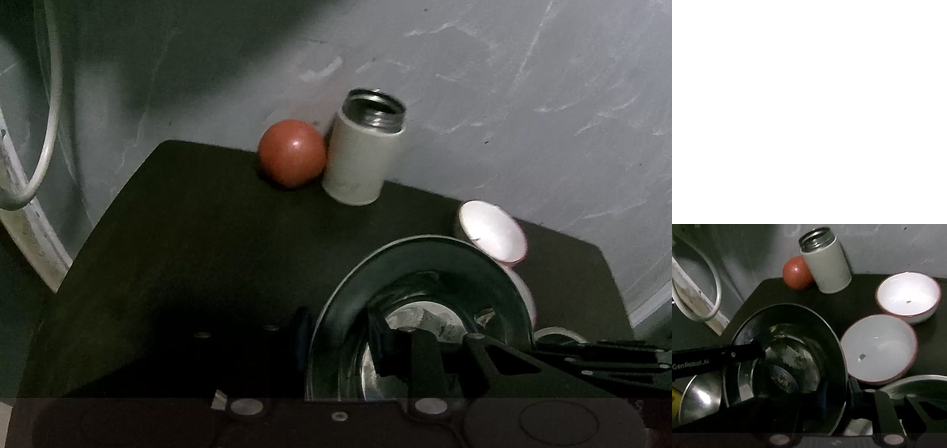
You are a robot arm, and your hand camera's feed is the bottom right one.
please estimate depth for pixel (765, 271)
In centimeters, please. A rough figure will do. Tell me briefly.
About 49 centimetres.
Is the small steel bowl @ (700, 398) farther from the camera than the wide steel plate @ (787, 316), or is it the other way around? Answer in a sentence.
The small steel bowl is more distant.
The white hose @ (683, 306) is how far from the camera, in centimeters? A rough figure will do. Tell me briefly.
Looks like 44 centimetres.
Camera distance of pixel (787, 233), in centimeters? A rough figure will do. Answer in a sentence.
It's about 35 centimetres away.
